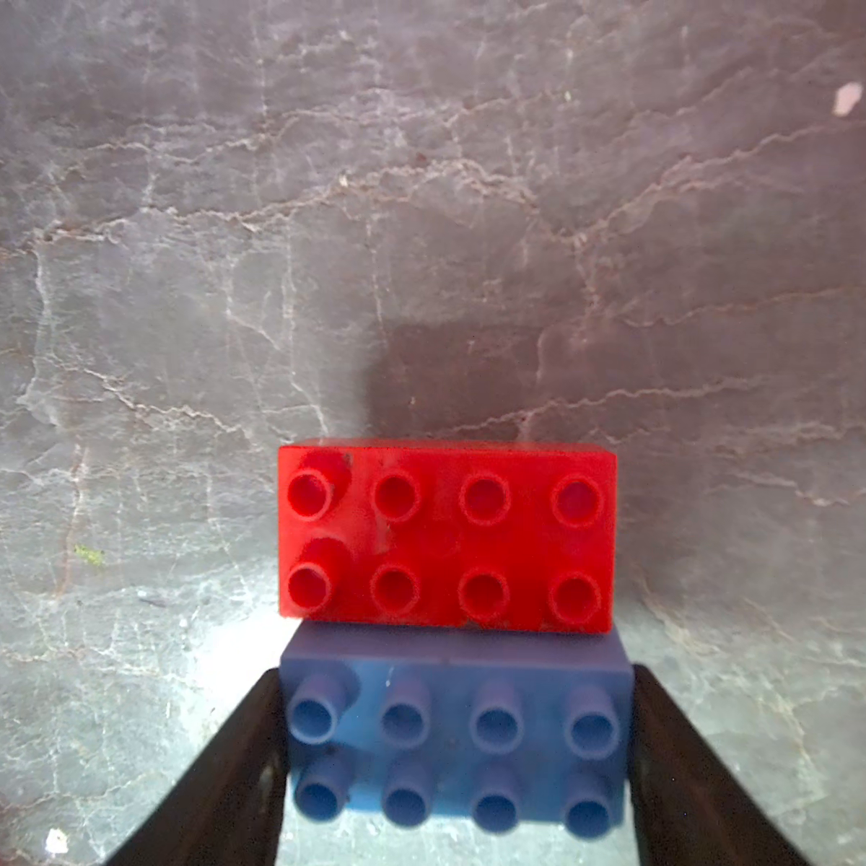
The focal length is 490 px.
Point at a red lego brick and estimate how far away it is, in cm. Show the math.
Location: (426, 533)
Opposite edges: (279, 531), (614, 539)
Size in the image = sqrt((614 - 279)^2 + (539 - 531)^2) = 335 px
Actual size: about 6.2 cm
Distance = focal length * actual size / size in the image = 490 * 6.2 / 335 = 9.1 cm
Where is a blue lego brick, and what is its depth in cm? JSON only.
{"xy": [435, 719], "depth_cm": 8.6}
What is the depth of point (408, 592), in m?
0.090
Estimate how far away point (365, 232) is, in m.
0.126
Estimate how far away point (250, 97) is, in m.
0.126
